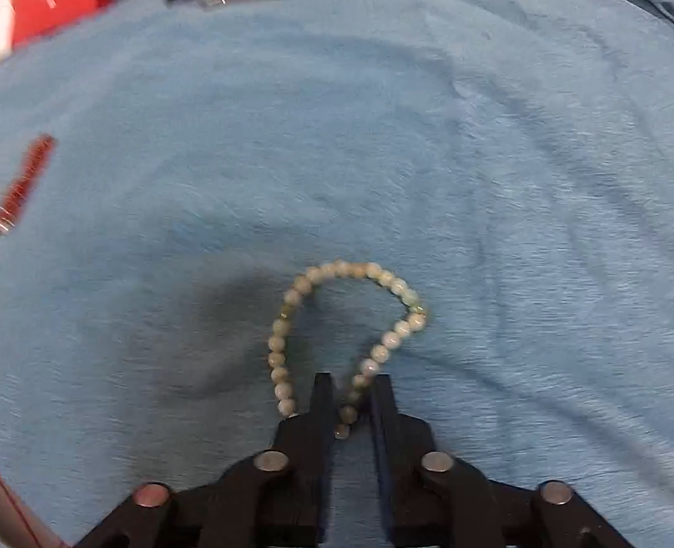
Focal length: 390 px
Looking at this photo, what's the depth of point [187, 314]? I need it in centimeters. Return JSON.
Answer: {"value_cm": 14.9}
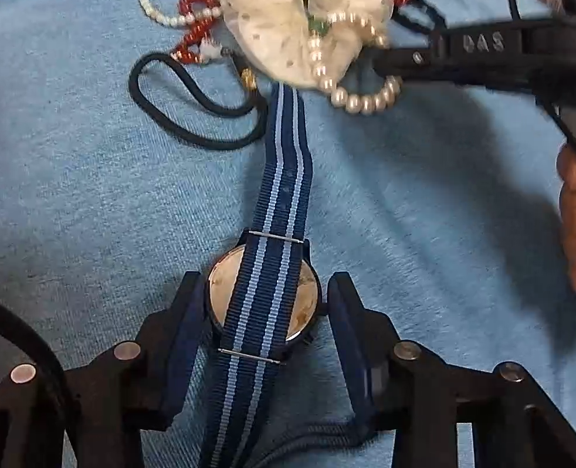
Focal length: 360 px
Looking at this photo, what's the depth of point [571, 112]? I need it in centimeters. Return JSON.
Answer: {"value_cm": 11.6}
